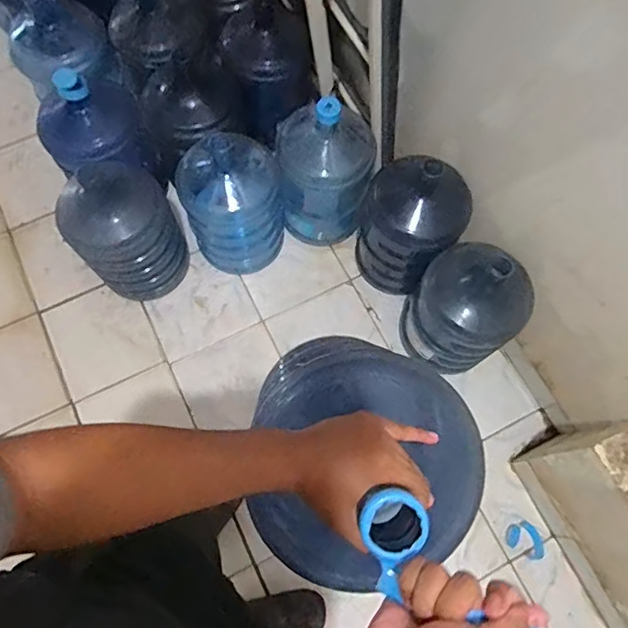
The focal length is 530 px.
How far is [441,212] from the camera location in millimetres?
1278

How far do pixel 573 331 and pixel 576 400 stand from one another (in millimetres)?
194

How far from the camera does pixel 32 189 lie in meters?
1.670

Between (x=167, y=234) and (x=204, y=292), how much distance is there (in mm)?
258

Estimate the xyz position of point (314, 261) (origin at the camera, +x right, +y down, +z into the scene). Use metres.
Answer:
(0.001, -0.159, 1.612)

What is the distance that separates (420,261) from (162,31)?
94.3 centimetres

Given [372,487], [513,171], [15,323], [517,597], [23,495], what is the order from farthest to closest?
[15,323] > [513,171] > [372,487] > [517,597] > [23,495]

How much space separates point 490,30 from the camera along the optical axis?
1.069 metres

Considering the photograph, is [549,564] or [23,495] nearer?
[23,495]

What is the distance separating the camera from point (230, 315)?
5.091 feet

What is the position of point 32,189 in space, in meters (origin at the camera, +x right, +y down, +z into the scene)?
(-0.886, -0.391, 1.671)

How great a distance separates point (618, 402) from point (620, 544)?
350 millimetres

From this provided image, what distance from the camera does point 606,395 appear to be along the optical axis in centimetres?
119.8

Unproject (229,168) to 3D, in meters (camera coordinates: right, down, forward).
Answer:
(-0.203, -0.350, 1.277)

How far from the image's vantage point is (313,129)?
1.315 m

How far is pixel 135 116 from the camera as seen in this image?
136.7 cm

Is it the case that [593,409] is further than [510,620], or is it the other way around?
[593,409]

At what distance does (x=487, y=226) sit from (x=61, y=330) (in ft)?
3.996

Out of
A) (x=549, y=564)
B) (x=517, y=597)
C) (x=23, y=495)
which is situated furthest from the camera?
(x=549, y=564)

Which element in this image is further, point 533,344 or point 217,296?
point 217,296

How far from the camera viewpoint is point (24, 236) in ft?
5.207

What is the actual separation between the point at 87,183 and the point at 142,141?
0.266 m

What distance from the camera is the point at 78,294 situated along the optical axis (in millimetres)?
1551
